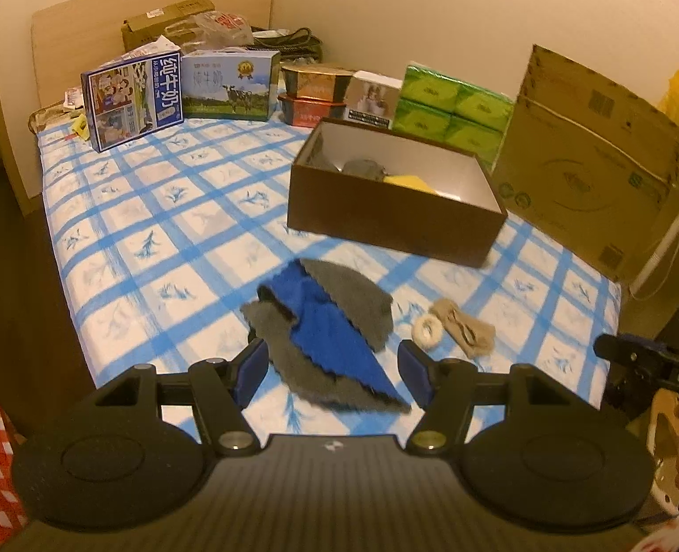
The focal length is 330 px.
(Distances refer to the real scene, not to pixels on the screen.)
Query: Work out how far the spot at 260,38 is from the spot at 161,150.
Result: approximately 94.6 cm
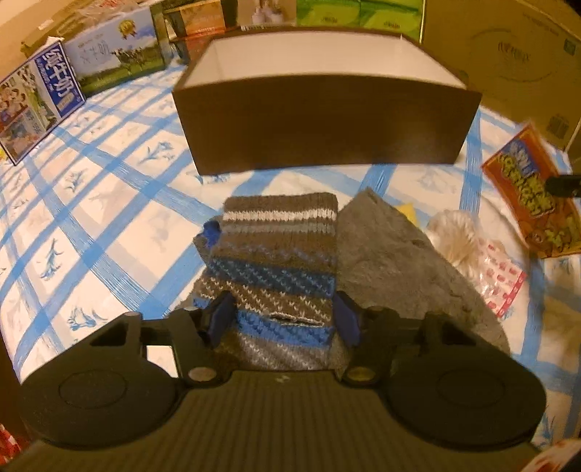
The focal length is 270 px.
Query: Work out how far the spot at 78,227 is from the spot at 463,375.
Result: approximately 39.2 cm
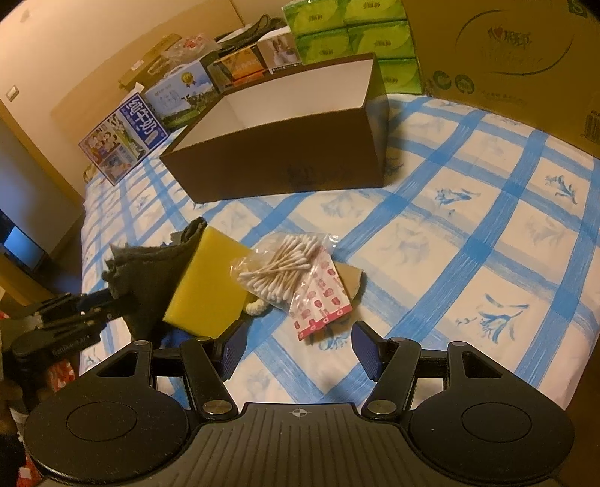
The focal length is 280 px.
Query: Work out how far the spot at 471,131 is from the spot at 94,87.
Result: approximately 178.8 cm
